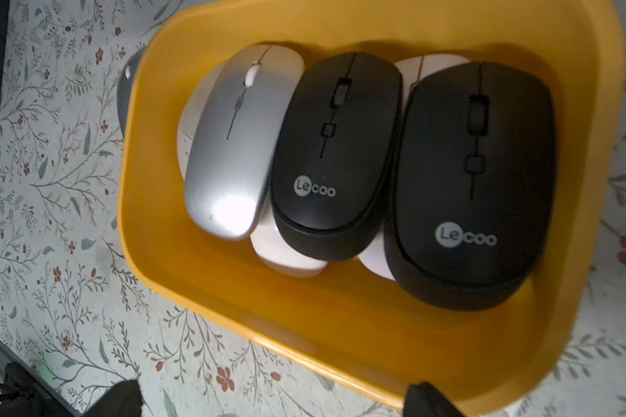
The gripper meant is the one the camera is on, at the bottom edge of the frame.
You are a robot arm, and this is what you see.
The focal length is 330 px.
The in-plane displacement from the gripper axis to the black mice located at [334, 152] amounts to 0.026 m to the right and 0.042 m up.
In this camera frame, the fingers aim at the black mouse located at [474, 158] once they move up.
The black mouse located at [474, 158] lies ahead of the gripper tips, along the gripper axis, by 0.062 m.
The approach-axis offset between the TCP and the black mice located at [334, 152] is 0.088 m.
